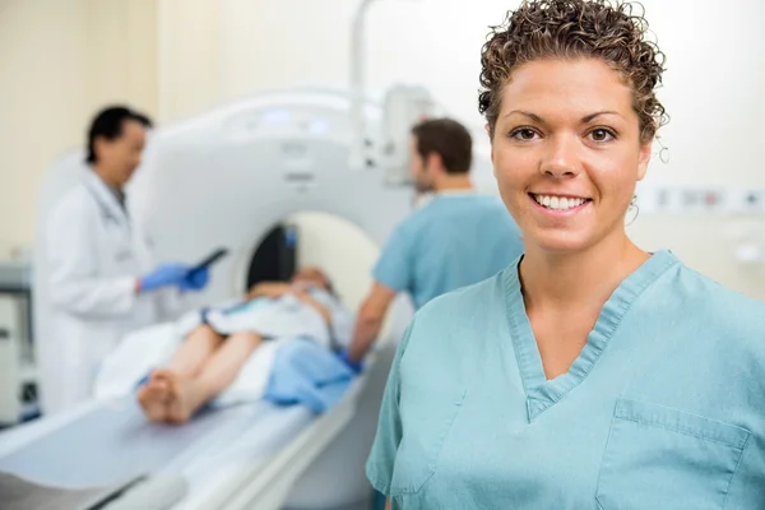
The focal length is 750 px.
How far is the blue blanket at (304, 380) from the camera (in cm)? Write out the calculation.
Edge pixels: (274, 355), (353, 378)
True size ≈ 20.5 cm
Apparent size = √((353 - 274)² + (378 - 355)²) = 82 px
Depth = focal length × true size / apparent size = 750 × 20.5 / 82 = 187.5 cm
